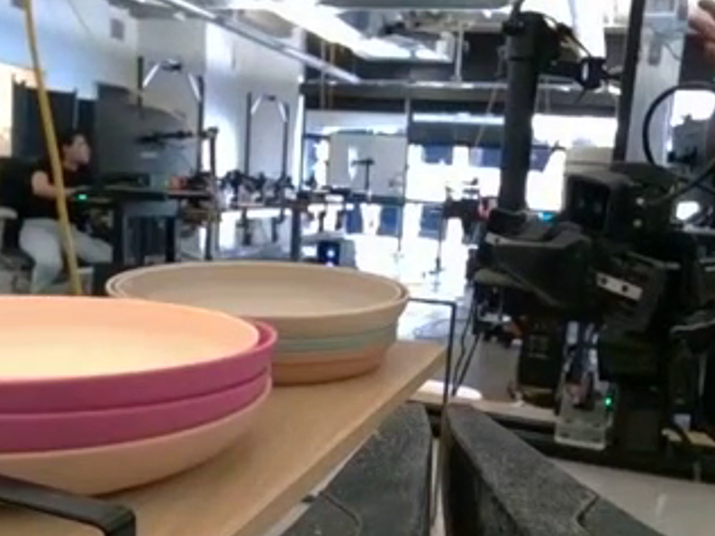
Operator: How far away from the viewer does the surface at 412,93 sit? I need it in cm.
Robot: 455.0 cm
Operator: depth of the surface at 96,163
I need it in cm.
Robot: 406.2 cm
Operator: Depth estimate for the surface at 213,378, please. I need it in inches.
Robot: 10.0 in
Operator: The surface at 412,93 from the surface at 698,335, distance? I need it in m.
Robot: 4.011 m
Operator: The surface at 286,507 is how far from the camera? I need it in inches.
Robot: 11.1 in
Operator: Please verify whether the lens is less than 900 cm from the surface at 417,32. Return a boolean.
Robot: True
